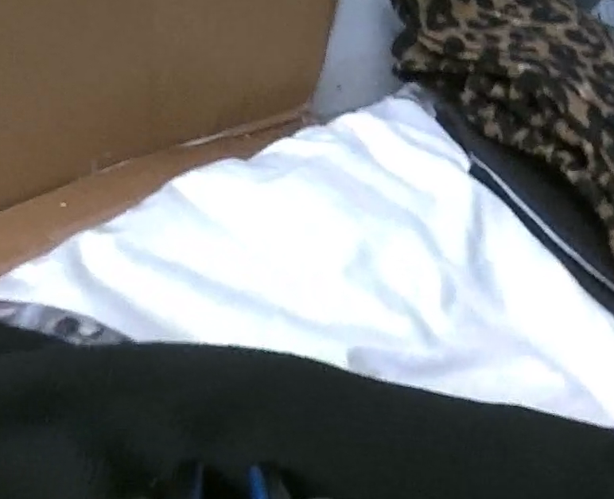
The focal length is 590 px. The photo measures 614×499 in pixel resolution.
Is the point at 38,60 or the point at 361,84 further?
the point at 361,84

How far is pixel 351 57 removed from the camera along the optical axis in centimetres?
37.5

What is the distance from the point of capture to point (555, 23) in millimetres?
329

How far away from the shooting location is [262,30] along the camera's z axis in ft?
1.152

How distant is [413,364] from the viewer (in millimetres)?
241

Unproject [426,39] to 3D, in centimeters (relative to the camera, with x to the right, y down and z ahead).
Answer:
(7.1, -12.3, 32.2)

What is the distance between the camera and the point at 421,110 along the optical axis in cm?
35.6

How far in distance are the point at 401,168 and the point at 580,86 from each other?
4.25 inches

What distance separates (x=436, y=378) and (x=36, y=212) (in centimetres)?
21.4

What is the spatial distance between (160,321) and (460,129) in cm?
20.1

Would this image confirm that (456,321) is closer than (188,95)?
Yes

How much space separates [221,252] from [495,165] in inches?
6.12

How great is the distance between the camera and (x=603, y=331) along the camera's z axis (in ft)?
0.879

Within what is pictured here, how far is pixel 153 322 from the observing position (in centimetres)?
23.2

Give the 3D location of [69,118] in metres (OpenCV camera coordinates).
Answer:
(-0.133, -0.079, 0.313)

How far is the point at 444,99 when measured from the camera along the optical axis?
0.333 metres

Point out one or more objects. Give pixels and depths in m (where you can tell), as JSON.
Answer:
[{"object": "white sheet", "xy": [347, 256], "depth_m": 0.266}, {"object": "black garment", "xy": [309, 415]}]

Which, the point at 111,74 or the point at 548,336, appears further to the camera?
the point at 111,74
